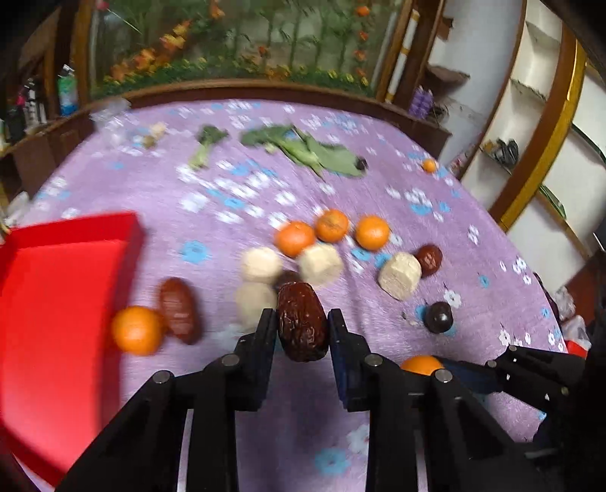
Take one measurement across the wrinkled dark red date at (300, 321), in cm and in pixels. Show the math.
Actual span ≈ 2.5 cm
Endpoints: (278, 322), (327, 320)
Apparent span = √((327 - 278)² + (322 - 320)²) = 49 px
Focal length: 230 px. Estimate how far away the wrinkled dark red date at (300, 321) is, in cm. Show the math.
Distance from the camera = focal length · actual span / apparent span = 230 · 2.5 / 49 = 11.7 cm
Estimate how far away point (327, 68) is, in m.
1.044
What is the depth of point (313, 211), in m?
0.253
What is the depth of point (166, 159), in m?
0.283
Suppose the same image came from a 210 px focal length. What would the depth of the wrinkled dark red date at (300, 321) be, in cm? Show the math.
Distance from the camera = focal length · actual span / apparent span = 210 · 2.5 / 49 = 10.7 cm
